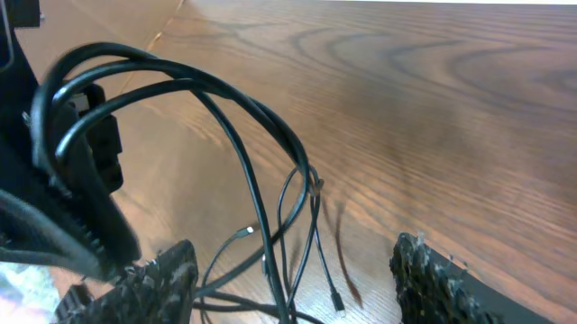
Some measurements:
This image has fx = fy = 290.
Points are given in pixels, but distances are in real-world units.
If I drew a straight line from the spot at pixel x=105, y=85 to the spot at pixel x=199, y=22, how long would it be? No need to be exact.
roughly 13 in
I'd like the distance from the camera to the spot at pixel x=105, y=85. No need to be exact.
roughly 32 in
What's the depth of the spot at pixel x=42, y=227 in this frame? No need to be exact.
roughly 4 in
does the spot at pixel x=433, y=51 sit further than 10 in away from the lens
yep
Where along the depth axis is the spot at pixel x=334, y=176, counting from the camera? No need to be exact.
roughly 16 in
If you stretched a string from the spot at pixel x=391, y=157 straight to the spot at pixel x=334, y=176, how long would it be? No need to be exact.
roughly 3 in
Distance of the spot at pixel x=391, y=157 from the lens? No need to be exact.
roughly 15 in
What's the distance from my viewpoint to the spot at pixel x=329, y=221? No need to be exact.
roughly 15 in
